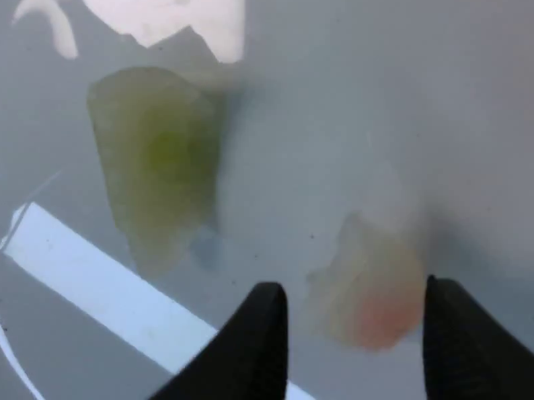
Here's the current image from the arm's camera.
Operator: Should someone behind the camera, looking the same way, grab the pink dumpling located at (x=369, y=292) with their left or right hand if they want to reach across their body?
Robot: Left.
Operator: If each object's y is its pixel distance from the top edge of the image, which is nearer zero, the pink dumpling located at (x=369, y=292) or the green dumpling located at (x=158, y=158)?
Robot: The green dumpling.
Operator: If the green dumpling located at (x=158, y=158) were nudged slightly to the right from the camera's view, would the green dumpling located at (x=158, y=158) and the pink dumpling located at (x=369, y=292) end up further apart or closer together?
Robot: Closer together.
